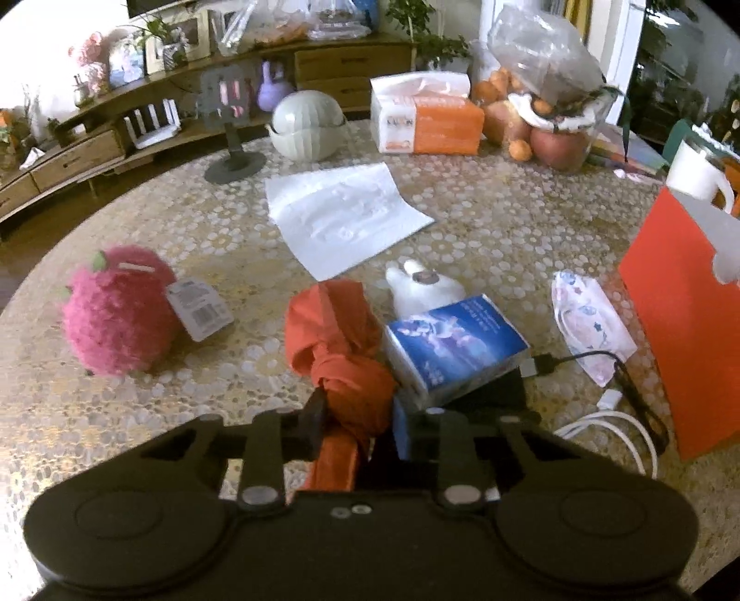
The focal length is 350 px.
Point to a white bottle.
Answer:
[426, 289]

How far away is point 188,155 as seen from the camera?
4.534ft

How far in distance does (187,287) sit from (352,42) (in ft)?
4.722

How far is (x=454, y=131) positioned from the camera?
373 millimetres

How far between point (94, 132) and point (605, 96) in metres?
1.808

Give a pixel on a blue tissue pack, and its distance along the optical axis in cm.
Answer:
(456, 345), 18.3 cm

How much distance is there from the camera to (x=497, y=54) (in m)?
0.296

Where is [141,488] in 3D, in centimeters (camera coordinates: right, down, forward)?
(-4.5, 3.5, 5.3)

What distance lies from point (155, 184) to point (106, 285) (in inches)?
11.61

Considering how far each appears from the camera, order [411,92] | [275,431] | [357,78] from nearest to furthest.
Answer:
1. [275,431]
2. [411,92]
3. [357,78]

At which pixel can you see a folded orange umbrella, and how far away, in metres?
(340,352), 0.159 metres

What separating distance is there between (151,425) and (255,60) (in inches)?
61.42

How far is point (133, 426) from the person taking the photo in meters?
0.190

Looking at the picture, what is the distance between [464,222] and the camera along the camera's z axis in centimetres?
31.7

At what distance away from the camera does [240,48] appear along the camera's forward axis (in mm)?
1010

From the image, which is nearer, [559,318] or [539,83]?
[559,318]

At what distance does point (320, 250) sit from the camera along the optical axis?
0.945ft

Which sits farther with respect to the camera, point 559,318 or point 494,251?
point 494,251

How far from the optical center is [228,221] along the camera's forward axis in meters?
0.321

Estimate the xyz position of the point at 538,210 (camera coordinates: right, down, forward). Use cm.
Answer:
(19.6, -11.7, 33.8)
